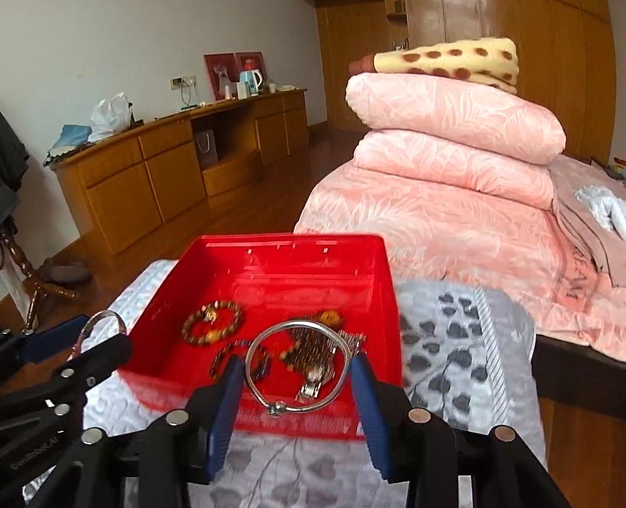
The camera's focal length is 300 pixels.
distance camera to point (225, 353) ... 11.7 inches
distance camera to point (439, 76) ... 27.1 inches
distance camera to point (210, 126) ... 78.0 inches
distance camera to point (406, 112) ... 28.8 inches
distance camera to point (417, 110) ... 28.1 inches
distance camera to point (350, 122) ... 149.2 inches
